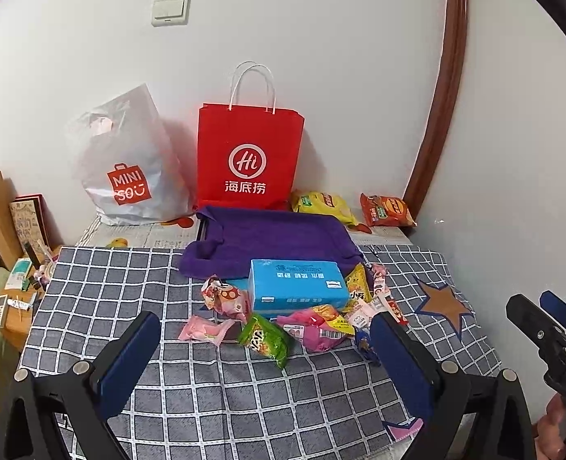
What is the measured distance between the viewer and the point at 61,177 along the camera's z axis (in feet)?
1.743

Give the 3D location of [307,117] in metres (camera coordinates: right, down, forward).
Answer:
(0.069, -0.297, 0.617)

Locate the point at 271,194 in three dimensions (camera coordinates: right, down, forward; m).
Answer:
(-0.028, -0.086, 0.603)

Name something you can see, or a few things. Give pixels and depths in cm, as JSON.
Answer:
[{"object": "red paper bag", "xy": [248, 158], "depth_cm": 54.6}, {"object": "wall", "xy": [352, 59], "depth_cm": 53.6}, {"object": "checked table", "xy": [188, 407], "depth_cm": 23.4}, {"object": "blue tissue box", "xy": [296, 286], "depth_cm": 37.9}]

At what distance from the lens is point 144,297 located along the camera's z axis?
0.360m

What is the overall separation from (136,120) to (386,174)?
726mm

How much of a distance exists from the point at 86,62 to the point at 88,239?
459 millimetres

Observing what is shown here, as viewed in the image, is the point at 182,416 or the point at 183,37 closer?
the point at 182,416

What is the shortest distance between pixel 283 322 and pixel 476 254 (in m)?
0.586

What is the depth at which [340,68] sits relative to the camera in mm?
548

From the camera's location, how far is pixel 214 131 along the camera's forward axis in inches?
19.46

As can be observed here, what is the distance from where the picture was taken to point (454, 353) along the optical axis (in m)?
0.356

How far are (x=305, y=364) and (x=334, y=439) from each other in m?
0.121

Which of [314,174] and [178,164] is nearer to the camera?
[178,164]

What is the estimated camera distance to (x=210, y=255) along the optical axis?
1.572 feet

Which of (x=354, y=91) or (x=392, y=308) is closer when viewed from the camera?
(x=392, y=308)

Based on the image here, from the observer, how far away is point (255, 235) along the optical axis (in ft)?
1.872

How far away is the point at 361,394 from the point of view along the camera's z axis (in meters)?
0.290
